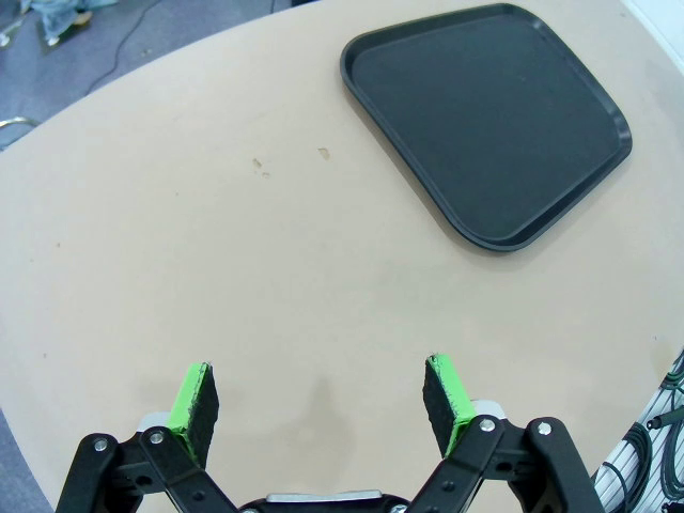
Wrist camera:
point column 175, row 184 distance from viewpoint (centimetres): 29.1
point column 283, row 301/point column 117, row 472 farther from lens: point column 283, row 301
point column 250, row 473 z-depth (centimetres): 24.5
